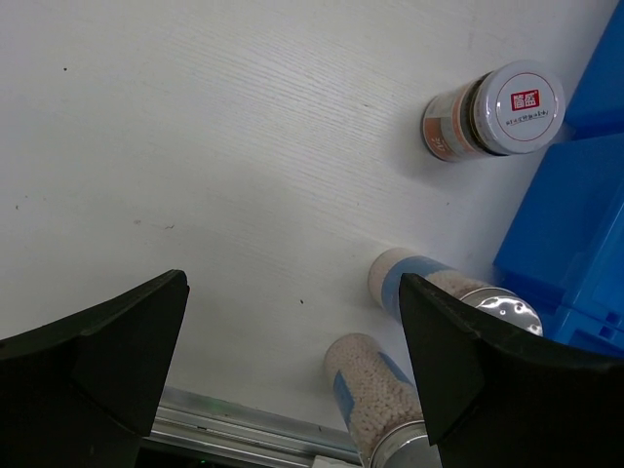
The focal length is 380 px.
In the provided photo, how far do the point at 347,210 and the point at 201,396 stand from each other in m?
0.215

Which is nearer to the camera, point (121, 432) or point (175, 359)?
point (121, 432)

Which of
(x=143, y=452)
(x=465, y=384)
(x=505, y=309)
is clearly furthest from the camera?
(x=143, y=452)

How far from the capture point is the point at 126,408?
0.336 feet

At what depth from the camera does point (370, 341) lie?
0.345 meters

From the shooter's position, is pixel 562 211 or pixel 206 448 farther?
pixel 206 448

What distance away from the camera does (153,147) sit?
12.26 inches

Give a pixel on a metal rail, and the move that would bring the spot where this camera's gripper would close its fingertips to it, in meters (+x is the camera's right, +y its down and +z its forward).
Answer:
(244, 429), offset (-0.052, 0.164, 0.209)

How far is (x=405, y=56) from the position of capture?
32.9 centimetres

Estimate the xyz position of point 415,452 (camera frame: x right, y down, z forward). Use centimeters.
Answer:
(6.3, 12.1, 21.3)

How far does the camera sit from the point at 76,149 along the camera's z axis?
30.4cm

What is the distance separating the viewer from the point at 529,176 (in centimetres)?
36.1

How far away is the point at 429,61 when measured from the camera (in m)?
0.333

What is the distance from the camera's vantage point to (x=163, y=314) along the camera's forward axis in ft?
0.418

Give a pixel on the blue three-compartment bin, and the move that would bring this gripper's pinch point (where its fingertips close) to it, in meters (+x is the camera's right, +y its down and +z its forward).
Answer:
(585,224), offset (0.212, -0.026, 0.129)

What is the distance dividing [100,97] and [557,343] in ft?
1.103

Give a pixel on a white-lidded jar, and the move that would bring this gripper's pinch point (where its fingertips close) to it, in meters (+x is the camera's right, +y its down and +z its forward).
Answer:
(497, 110), offset (0.132, -0.100, 0.100)

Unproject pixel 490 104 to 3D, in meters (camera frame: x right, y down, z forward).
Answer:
(0.122, -0.087, 0.249)

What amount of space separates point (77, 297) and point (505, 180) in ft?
1.299

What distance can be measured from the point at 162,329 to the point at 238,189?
21.0 cm
